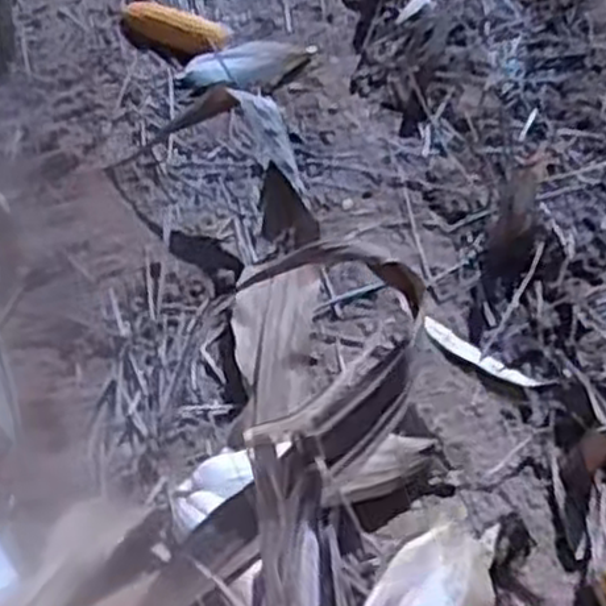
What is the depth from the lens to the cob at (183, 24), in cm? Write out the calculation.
Opposite edges: (120, 12), (226, 43)
True size across the line of sight: about 15.0 cm
Apparent size = sqrt((226 - 120)^2 + (43 - 12)^2) = 110 px
Focal length: about 980 px
Distance = focal length * true size / apparent size = 980 * 15.0 / 110 = 133.6 cm
